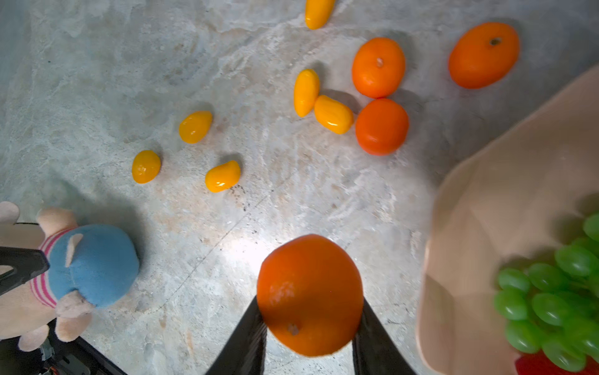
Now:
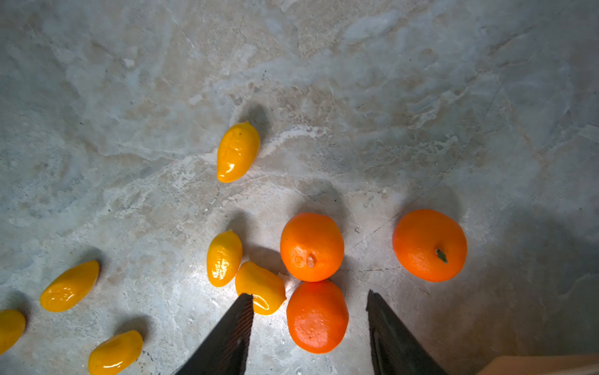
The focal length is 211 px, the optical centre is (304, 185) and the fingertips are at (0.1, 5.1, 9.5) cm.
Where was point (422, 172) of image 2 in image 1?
[475, 6]
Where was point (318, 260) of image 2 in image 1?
[385, 61]
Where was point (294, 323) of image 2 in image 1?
[362, 129]
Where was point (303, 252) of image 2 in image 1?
[372, 56]
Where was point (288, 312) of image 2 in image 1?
[357, 127]
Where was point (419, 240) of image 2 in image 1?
[471, 43]
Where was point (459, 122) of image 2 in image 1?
out of view
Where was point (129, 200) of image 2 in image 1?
[235, 64]
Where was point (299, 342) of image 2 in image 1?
[367, 143]
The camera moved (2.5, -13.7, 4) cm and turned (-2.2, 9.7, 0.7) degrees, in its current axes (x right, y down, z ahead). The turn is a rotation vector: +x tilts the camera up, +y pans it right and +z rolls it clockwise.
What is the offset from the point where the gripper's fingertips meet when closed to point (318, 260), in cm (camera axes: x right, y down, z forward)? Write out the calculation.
Same point in image 1: (385, 61)
Lens distortion: small, but non-square pixels can throw off triangulation
Depth ≈ 13.0 cm
Right of the camera ≈ 0.9 cm
Down from the camera ≈ 4.3 cm
Offset = (right, down, depth) − fingertips = (0.9, 4.3, 13.0) − (0.1, 5.1, 9.5) = (0.8, -0.8, 3.5) cm
Would closing now pinch that exact spot? no
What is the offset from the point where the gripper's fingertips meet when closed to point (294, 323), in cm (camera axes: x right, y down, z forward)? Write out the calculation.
Same point in image 1: (362, 129)
Lens distortion: small
With the camera's turn undone = (362, 129) rotated by (2.2, -9.7, -0.7) degrees = (325, 122)
Parallax in y = 122 − 323 = -201 px
Pixels from centre = 122 − 185 = -63 px
Depth = (focal length × move down − pixels from centre × move ahead) ÷ parallax = (211 × (-13.7) − (-63) × 4) ÷ (-201) = (-2890.7 − (-252)) ÷ (-201) = -2638.7 ÷ (-201) = 13.1 cm
Right of the camera ≈ -0.6 cm
Down from the camera ≈ 8.0 cm
Offset = (right, down, depth) − fingertips = (-0.6, 8.0, 13.1) − (0.1, 5.1, 9.5) = (-0.7, 2.9, 3.6) cm
Would closing now pinch that exact spot? no
